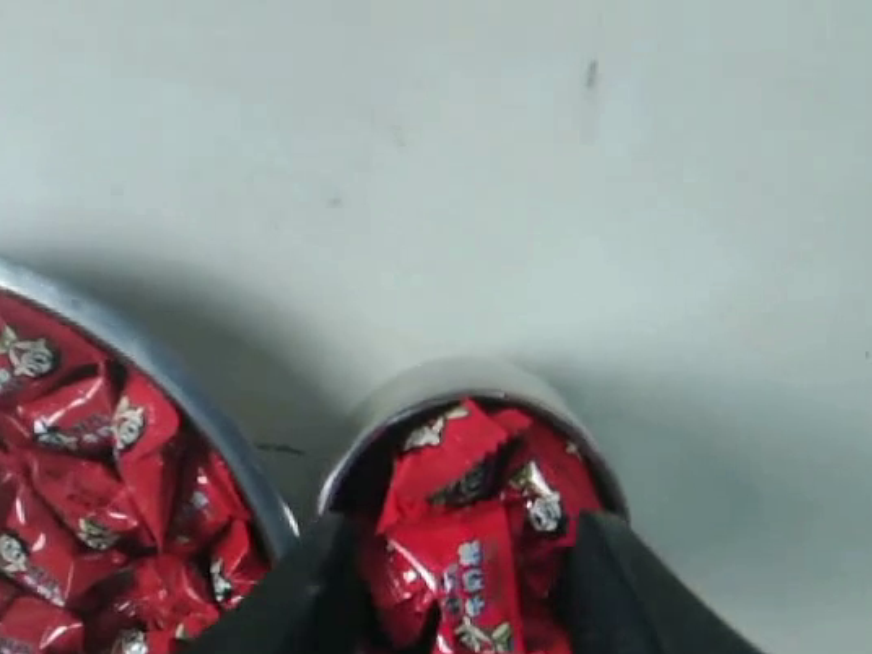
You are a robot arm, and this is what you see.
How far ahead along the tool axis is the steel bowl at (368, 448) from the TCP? 2.1 inches
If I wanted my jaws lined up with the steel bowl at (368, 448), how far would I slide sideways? left by 0.8 inches
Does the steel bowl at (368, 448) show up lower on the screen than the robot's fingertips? no
